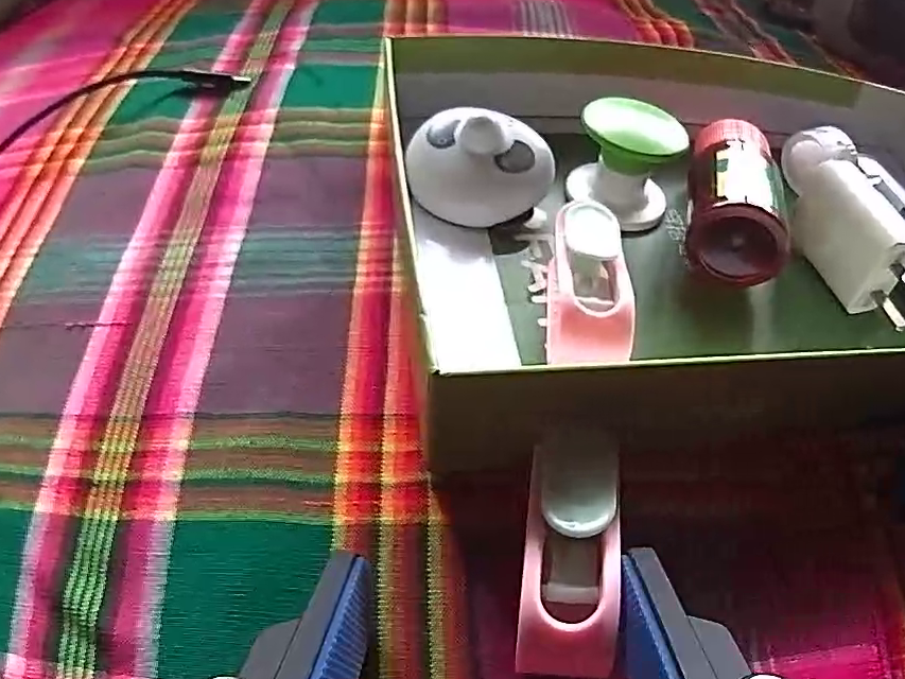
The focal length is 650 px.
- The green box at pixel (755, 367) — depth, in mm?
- 127 mm from the camera.
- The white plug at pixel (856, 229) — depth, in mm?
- 174 mm from the camera.
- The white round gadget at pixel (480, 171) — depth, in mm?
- 182 mm from the camera.
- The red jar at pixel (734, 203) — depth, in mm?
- 164 mm from the camera.
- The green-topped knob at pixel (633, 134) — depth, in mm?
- 178 mm from the camera.
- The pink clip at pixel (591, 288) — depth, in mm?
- 152 mm from the camera.
